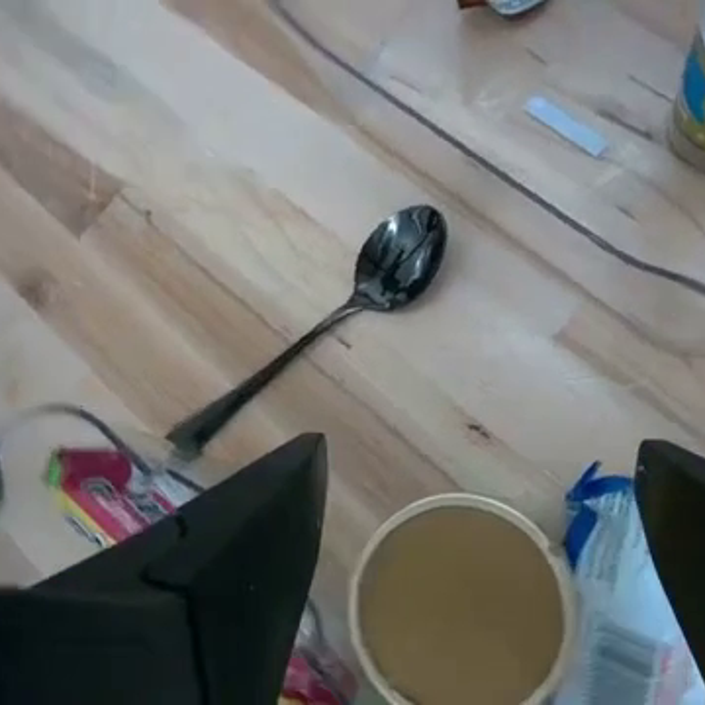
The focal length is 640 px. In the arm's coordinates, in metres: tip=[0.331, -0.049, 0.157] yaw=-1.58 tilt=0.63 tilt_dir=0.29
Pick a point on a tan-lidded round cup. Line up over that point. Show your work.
Tan-lidded round cup: pixel (455, 596)
Spot straight below the gripper: (534, 491)
Gap right in the image ≈ -0.017 m
Gap up in the image ≈ -0.030 m
Image right, in the arm's axes = (cos(yaw), sin(yaw)) = (cos(-1.58), sin(-1.58)) = (-0.009, -1.000)
Image up, in the arm's axes = (-sin(yaw), cos(yaw)) = (1.000, -0.009)
Move = gap right · image right + gap up · image up = -0.017 · (-0.009, -1.000) + (-0.030) · (1.000, -0.009) = (-0.030, 0.017) m
Goal = tip + move = (0.331, -0.049) + (-0.030, 0.017) = (0.301, -0.032) m
Length of the move = √((-0.030)² + 0.017²) = 0.034 m
Lined up to begin with (within 0.02 m)? 0.034 ≥ 0.02, so no
